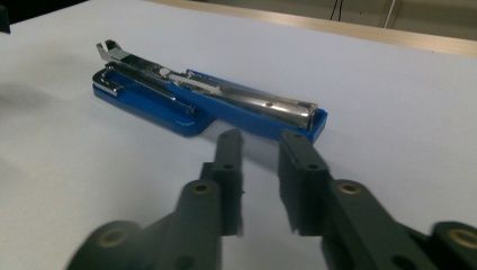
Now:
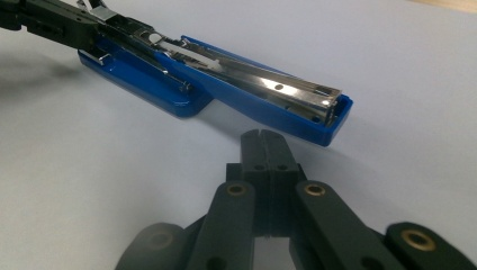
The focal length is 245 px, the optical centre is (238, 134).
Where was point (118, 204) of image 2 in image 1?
[135, 208]
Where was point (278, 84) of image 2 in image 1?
[268, 103]
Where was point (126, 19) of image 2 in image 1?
[137, 58]
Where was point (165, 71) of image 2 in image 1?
[173, 98]
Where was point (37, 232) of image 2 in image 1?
[63, 235]
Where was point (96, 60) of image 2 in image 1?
[110, 91]
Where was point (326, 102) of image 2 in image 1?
[306, 114]
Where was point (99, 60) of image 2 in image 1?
[113, 91]
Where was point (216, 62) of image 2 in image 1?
[217, 88]
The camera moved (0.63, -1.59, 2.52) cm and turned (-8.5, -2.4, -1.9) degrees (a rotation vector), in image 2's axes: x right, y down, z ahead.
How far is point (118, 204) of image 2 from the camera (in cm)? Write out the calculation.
In image 1: (135, 208)
Lens distortion: small
With the camera's turn undone = (135, 208) rotated by (8.5, 2.4, 1.9) degrees = (148, 166)
Parallax in y = 166 - 204 = -38 px
Pixels from centre = 166 - 134 = 32 px
Depth = (focal length * move down - pixels from centre * move ahead) / parallax = (245 * (-1.59) - 32 * 2.52) / (-38) = (-389.55 - 80.64) / (-38) = -470.19 / (-38) = 12.4 cm
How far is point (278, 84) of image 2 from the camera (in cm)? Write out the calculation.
In image 1: (268, 103)
Lens distortion: small
With the camera's turn undone = (268, 103) rotated by (8.5, 2.4, 1.9) degrees = (281, 66)
Parallax in y = 66 - 84 = -18 px
Pixels from centre = 66 - 134 = -68 px
Depth = (focal length * move down - pixels from centre * move ahead) / parallax = (245 * (-1.59) - (-68) * 2.52) / (-18) = (-389.55 - (-171.36)) / (-18) = -218.19 / (-18) = 12.1 cm
